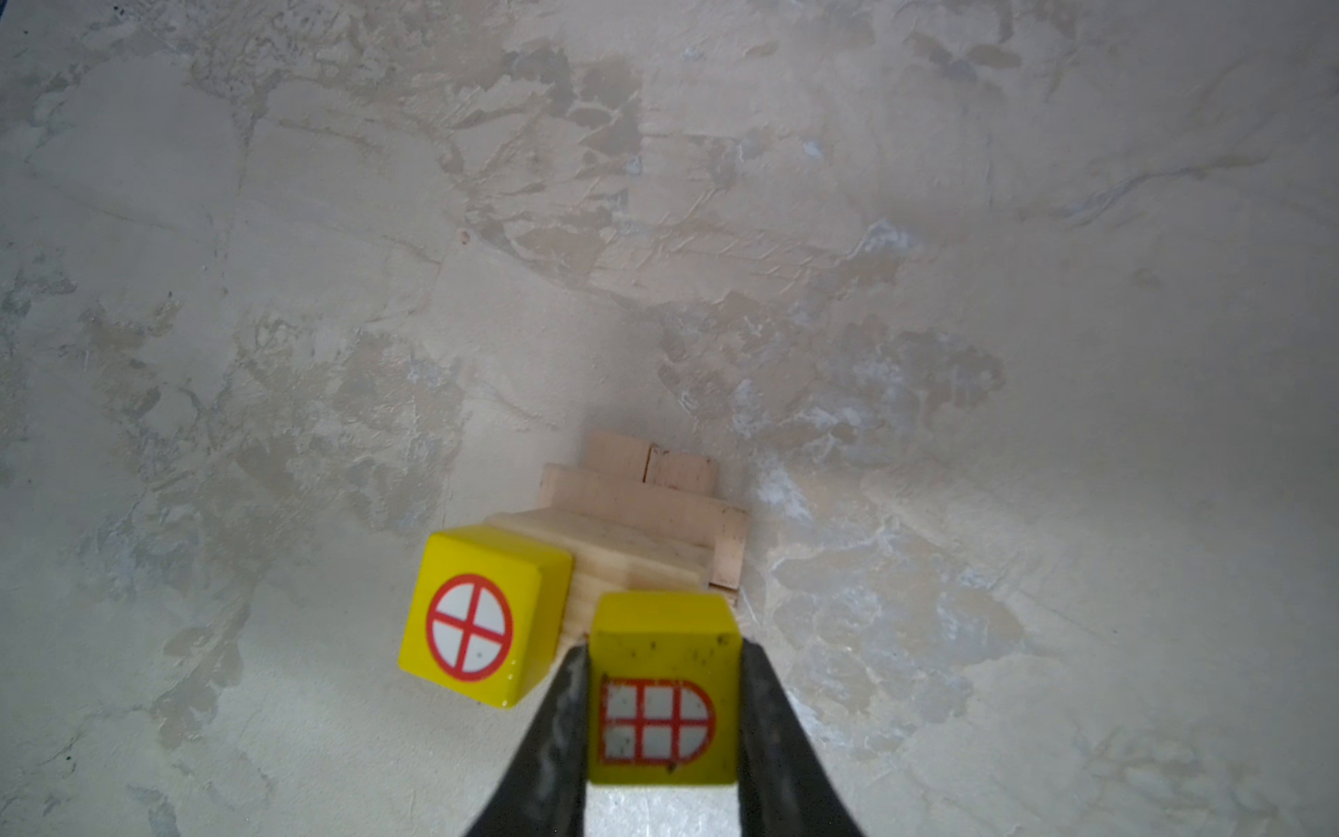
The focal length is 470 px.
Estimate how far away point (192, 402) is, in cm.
24.5
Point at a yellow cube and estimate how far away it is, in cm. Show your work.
Position in the image: (478, 616)
Opposite edges: (413, 596), (559, 633)
Size in pixels = √((559 - 413)² + (633 - 596)²) = 151 px
Physical size ≈ 3.3 cm
Depth = focal length · physical size / size in pixels = 470 · 3.3 / 151 = 10.3 cm
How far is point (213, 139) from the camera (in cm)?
26.5
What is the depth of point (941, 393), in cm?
17.4
